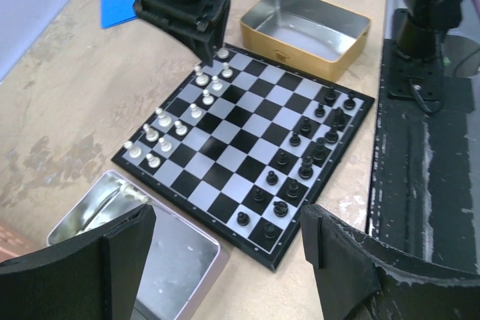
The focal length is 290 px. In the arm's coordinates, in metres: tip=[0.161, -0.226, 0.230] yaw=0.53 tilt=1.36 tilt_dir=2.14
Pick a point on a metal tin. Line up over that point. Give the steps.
Metal tin: pixel (188, 257)
Where the gripper would land: (267, 276)
Error right in the picture ≈ -0.097 m
Error up in the picture ≈ 0.024 m
Picture right, in the arm's axes = (cos(yaw), sin(yaw)) = (cos(0.53), sin(0.53)) = (0.863, 0.506)
Picture up, in the arm's axes = (-sin(yaw), cos(yaw)) = (-0.506, 0.863)
Move = error right × picture right + error up × picture up = -0.097 × (0.863, 0.506) + 0.024 × (-0.506, 0.863) = (-0.096, -0.028) m
Goal = tip + move = (0.161, -0.226) + (-0.096, -0.028) = (0.065, -0.254) m
Length of the move = √((-0.096)² + (-0.028)²) = 0.100 m
Lined up already (within 0.02 m)? 0.100 ≥ 0.02, so no
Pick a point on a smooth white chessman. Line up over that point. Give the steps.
Smooth white chessman: pixel (207, 98)
Where the gripper would land: (267, 276)
Error right in the picture ≈ -0.081 m
Error up in the picture ≈ 0.257 m
Picture right, in the arm's axes = (cos(yaw), sin(yaw)) = (cos(0.53), sin(0.53)) = (0.863, 0.506)
Picture up, in the arm's axes = (-sin(yaw), cos(yaw)) = (-0.506, 0.863)
Move = error right × picture right + error up × picture up = -0.081 × (0.863, 0.506) + 0.257 × (-0.506, 0.863) = (-0.200, 0.181) m
Goal = tip + move = (0.161, -0.226) + (-0.200, 0.181) = (-0.039, -0.045) m
Length of the move = √((-0.200)² + 0.181²) = 0.270 m
Lined up already (within 0.02 m)? 0.270 ≥ 0.02, so no
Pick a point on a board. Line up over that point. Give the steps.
Board: pixel (219, 161)
Where the gripper would land: (267, 276)
Error right in the picture ≈ -0.059 m
Error up in the picture ≈ 0.147 m
Picture right, in the arm's axes = (cos(yaw), sin(yaw)) = (cos(0.53), sin(0.53)) = (0.863, 0.506)
Picture up, in the arm's axes = (-sin(yaw), cos(yaw)) = (-0.506, 0.863)
Move = error right × picture right + error up × picture up = -0.059 × (0.863, 0.506) + 0.147 × (-0.506, 0.863) = (-0.125, 0.097) m
Goal = tip + move = (0.161, -0.226) + (-0.125, 0.097) = (0.036, -0.129) m
Length of the move = √((-0.125)² + 0.097²) = 0.158 m
Lined up already (within 0.02 m)? 0.158 ≥ 0.02, so no
